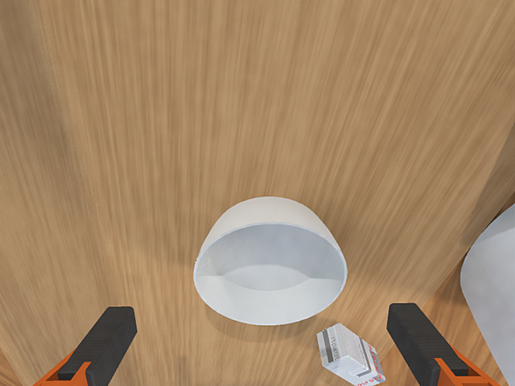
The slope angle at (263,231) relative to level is 0°.
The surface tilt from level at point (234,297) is 79°.
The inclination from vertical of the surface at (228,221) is 9°.
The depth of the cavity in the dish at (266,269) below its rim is 0.8 inches.
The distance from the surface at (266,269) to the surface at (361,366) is 4.2 inches.
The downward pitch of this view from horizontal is 57°.
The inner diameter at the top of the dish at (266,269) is 3.0 inches.
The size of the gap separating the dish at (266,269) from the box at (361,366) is 2.3 inches.
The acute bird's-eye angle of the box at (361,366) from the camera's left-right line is 46°.
